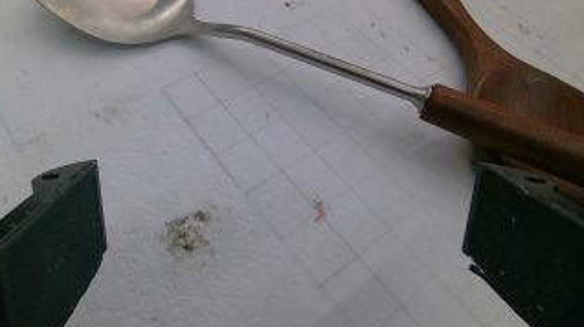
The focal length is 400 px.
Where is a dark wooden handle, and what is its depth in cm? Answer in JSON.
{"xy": [557, 151], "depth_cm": 15.6}
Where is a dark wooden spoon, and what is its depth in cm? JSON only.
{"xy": [505, 81], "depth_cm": 19.8}
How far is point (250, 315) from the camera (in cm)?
14.4
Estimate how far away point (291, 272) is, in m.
0.153
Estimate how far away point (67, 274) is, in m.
0.075
